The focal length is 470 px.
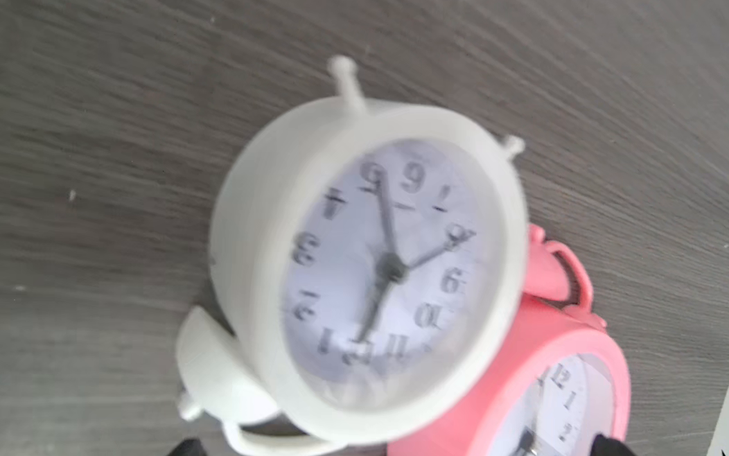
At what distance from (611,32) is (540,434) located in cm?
16.8

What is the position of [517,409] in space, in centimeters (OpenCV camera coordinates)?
(5.8, 6.2, 17.2)

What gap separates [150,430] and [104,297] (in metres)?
0.040

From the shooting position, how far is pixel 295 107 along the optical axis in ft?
0.461

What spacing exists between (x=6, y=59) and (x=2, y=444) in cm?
8.7

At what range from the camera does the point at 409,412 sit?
12.4 cm

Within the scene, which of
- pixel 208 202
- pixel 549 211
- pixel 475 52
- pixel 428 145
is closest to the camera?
pixel 428 145

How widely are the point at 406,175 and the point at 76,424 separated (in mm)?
106

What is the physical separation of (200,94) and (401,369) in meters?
0.087

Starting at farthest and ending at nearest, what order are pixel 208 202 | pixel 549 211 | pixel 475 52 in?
pixel 549 211, pixel 475 52, pixel 208 202

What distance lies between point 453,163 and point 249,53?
0.064 m

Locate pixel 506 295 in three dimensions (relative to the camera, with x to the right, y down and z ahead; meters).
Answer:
(0.040, 0.018, 0.129)

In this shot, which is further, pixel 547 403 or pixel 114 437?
pixel 547 403

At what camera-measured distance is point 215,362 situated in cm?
13.1

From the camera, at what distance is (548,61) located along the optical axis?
0.186 metres

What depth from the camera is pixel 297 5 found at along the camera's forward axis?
0.134m

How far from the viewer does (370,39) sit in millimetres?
147

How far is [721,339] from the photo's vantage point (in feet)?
1.100

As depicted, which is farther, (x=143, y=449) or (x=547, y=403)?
(x=547, y=403)

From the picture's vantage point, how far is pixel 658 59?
223 millimetres

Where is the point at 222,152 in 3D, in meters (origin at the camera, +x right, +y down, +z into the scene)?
(-0.039, -0.020, 0.134)

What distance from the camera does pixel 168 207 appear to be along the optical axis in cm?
13.2
